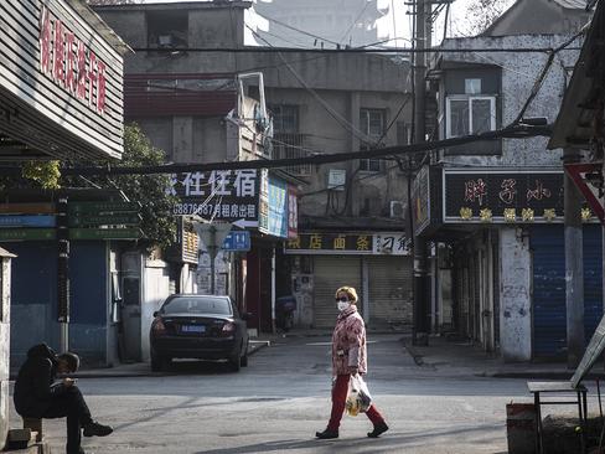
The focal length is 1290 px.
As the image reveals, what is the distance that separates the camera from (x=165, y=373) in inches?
1011

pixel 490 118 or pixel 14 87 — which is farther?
pixel 490 118

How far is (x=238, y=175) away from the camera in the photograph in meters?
41.6

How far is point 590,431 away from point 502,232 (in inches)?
664

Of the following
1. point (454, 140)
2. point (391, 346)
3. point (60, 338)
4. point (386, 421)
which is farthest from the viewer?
point (391, 346)

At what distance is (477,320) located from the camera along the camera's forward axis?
3699cm

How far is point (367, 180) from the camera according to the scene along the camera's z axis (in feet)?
185

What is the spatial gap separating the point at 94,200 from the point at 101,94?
14.3 meters

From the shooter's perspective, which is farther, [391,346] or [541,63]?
[391,346]

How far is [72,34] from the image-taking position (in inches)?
477

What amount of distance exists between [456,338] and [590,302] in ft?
38.8

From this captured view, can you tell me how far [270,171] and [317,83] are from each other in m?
11.8

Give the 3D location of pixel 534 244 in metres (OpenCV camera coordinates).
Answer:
(5.34, 0.41, 29.47)

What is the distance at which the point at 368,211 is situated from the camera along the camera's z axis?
56094 millimetres

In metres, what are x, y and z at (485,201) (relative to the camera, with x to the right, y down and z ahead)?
(4.16, -0.58, 29.25)

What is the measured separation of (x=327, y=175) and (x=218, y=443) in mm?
41964

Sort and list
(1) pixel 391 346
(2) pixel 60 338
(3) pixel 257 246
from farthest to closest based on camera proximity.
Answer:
1. (3) pixel 257 246
2. (1) pixel 391 346
3. (2) pixel 60 338

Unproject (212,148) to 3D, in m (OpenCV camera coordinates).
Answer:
(-3.09, -2.71, 44.43)

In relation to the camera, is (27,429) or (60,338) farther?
(60,338)

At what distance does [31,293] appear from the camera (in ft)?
91.2

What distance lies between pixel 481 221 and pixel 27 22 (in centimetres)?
1983

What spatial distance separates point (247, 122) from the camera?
4605 cm

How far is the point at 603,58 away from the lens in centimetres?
1249
